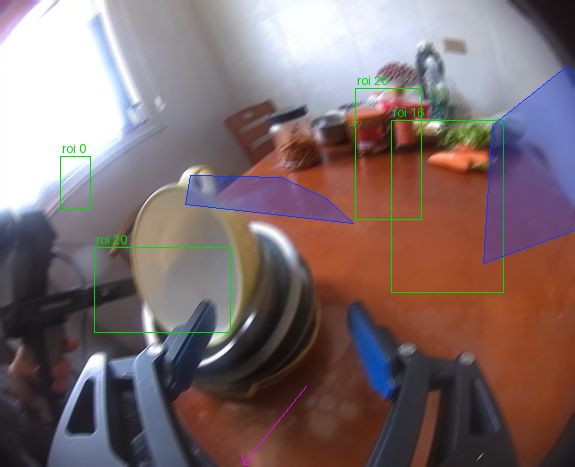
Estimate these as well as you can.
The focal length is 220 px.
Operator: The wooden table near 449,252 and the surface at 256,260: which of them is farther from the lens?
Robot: wooden table near 449,252
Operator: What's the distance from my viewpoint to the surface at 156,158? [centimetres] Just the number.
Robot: 95.8
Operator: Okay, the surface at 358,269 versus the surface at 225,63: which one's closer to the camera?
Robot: surface at 358,269
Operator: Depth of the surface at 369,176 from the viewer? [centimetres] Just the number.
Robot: 37.8
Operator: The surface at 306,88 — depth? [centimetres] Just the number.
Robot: 107.3
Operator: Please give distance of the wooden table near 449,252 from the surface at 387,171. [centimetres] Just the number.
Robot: 22.6
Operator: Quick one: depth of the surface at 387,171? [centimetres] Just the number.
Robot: 37.4
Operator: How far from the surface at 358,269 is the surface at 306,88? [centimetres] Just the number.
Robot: 127.3
